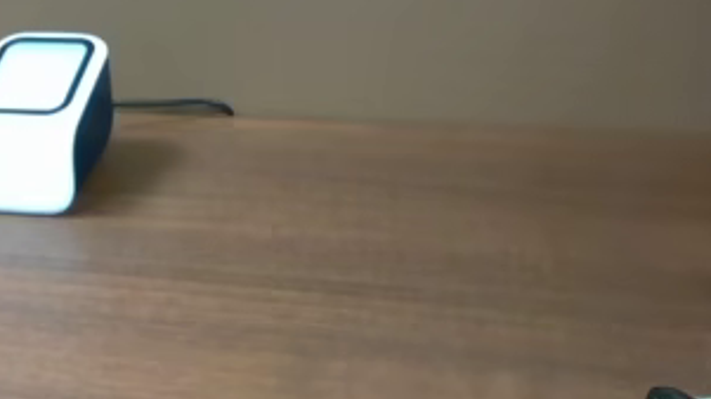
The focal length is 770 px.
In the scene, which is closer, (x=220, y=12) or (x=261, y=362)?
(x=261, y=362)

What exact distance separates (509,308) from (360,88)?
0.26 metres

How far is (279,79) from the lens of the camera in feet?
2.04

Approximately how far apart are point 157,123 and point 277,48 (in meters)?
0.12

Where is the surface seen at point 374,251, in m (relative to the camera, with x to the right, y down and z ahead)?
(0.010, 0.030, 0.468)

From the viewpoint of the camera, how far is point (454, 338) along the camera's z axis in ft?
1.32

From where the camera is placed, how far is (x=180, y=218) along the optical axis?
0.49 meters

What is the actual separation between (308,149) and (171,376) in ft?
0.83

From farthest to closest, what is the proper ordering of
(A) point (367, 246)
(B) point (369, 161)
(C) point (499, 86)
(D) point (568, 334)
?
1. (C) point (499, 86)
2. (B) point (369, 161)
3. (A) point (367, 246)
4. (D) point (568, 334)

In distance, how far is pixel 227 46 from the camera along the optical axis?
2.003 ft

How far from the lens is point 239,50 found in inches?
24.11

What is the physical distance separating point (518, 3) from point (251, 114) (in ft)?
0.76

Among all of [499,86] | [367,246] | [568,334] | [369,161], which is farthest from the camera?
[499,86]

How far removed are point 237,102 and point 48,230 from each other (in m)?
0.21

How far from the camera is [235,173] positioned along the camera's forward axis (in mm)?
549

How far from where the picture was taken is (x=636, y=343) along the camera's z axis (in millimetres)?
407

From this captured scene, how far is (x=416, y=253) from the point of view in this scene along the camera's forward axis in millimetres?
468

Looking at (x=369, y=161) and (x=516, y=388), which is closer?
(x=516, y=388)

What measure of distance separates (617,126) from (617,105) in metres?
0.02

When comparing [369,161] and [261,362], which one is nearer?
[261,362]

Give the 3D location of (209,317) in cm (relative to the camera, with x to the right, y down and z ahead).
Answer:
(-7.9, 6.2, 40.7)

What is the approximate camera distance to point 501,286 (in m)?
0.44

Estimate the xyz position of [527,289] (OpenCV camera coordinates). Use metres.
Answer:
(0.093, 0.049, 0.442)
